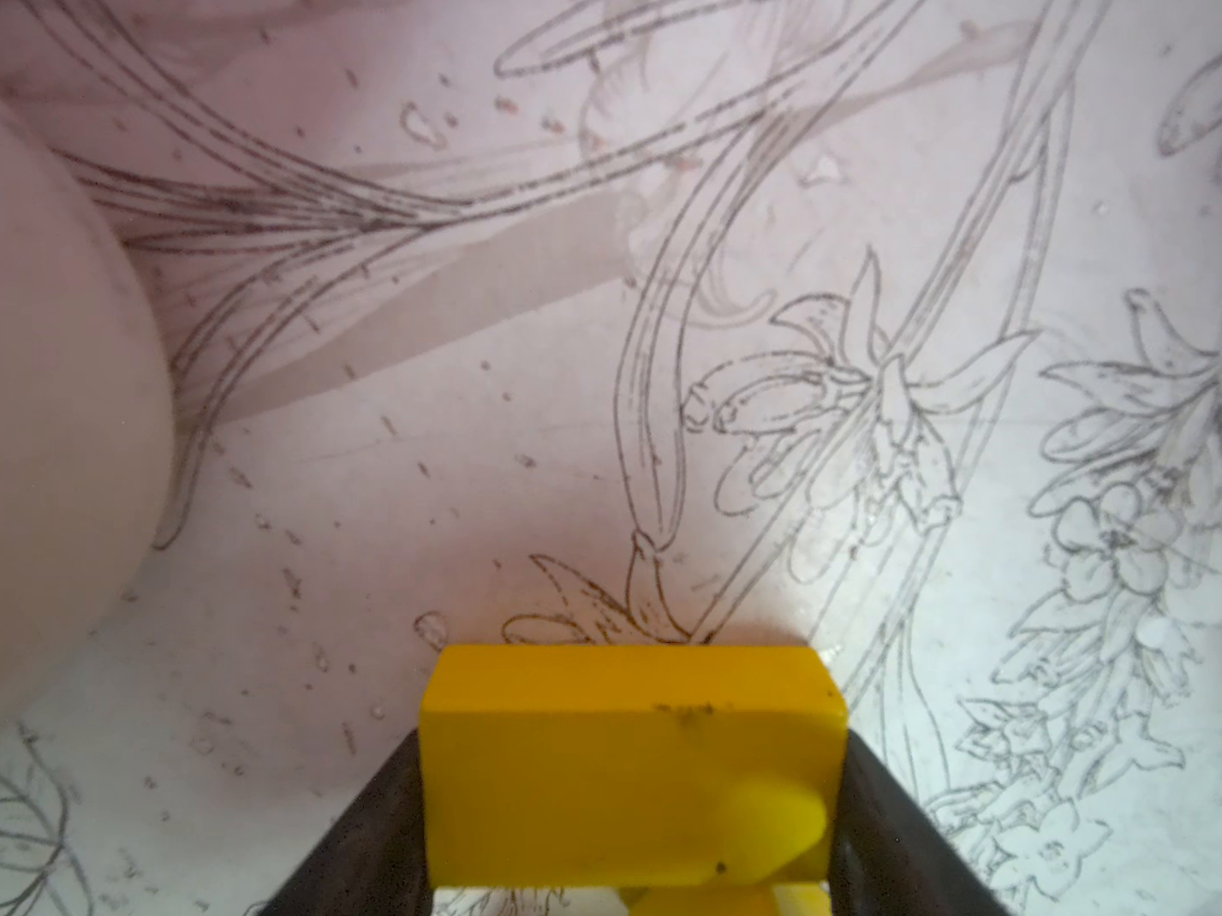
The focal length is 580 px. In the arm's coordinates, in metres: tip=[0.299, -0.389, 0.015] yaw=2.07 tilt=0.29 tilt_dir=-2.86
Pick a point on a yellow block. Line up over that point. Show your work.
Yellow block: pixel (613, 764)
Going straight down, the gripper lands at: (634, 761)
Offset right in the image ≈ -0.005 m
Offset up in the image ≈ 0.010 m
Image right, in the arm's axes = (cos(yaw), sin(yaw)) = (cos(2.07), sin(2.07)) = (-0.479, 0.878)
Image up, in the arm's axes = (-sin(yaw), cos(yaw)) = (-0.878, -0.479)
Move = offset right × image right + offset up × image up = -0.005 × (-0.479, 0.878) + 0.010 × (-0.878, -0.479) = (-0.006, -0.009) m
Goal = tip + move = (0.299, -0.389) + (-0.006, -0.009) = (0.293, -0.398) m
Distance to move = √((-0.006)² + (-0.009)²) = 0.011 m
Lined up before the move (within 0.02 m)? 0.011 < 0.02, so yes
